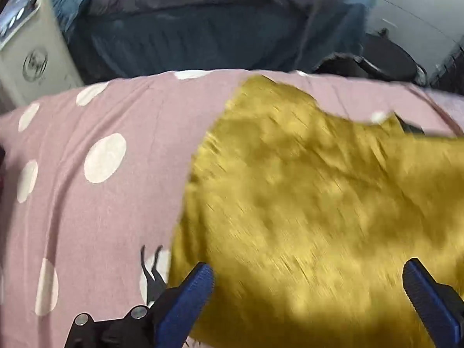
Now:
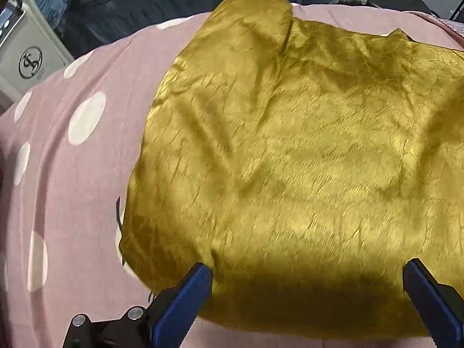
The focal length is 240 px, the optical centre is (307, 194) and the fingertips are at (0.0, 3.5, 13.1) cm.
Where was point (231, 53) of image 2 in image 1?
[260, 141]
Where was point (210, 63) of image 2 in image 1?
[241, 149]
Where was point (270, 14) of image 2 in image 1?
[294, 108]
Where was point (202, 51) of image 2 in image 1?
[235, 136]
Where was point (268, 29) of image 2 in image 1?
[292, 121]
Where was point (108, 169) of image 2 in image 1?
[129, 217]
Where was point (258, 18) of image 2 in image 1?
[283, 110]
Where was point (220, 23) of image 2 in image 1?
[251, 110]
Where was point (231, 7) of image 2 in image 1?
[260, 95]
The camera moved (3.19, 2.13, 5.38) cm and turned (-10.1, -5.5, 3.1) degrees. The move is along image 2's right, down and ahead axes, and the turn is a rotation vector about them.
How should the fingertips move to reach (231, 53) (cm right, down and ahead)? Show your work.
Match in image 1: (260, 141)
Lens distortion: too large to triangulate
Depth ≈ 14.5 cm
Right of the camera ≈ -5.5 cm
Down from the camera ≈ -10.2 cm
Offset = (right, down, depth) − fingertips = (-5.5, -10.2, 14.5) − (0.0, 3.5, 13.1) = (-5.5, -13.7, 1.4) cm
Would the fingertips close on that exact spot? no
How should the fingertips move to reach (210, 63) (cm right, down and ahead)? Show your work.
Match in image 1: (241, 149)
Lens distortion: too large to triangulate
Depth ≈ 14.2 cm
Right of the camera ≈ -6.9 cm
Down from the camera ≈ -9.4 cm
Offset = (right, down, depth) − fingertips = (-6.9, -9.4, 14.2) − (0.0, 3.5, 13.1) = (-6.9, -12.9, 1.1) cm
Would the fingertips close on that exact spot? no
